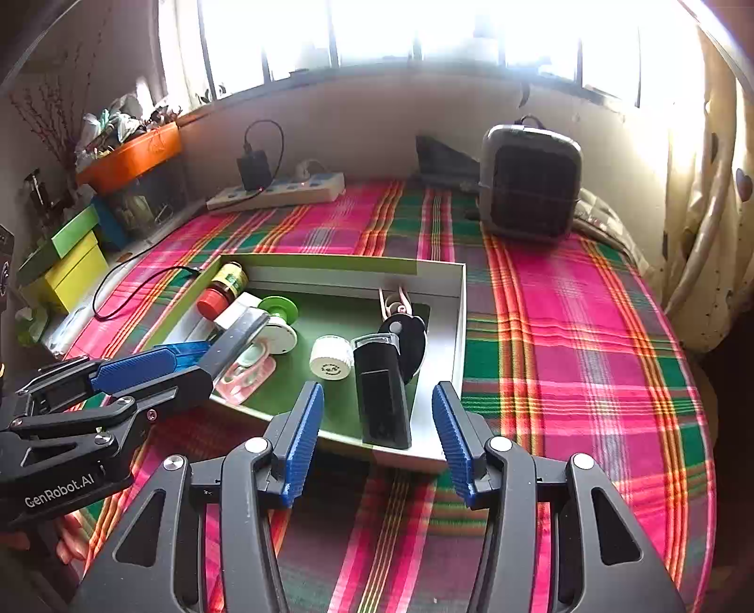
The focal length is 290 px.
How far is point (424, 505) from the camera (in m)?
0.134
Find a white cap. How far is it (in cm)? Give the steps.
Location: (331, 360)
Edge pixels: (328, 380), (335, 335)
Size in the image = √((335 - 328)² + (380 - 335)²) = 46 px
Real size ≈ 3.1 cm
Depth = focal length · real size / size in the image = 290 · 3.1 / 46 = 19.5 cm
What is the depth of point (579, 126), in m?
0.318
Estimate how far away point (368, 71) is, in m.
0.353
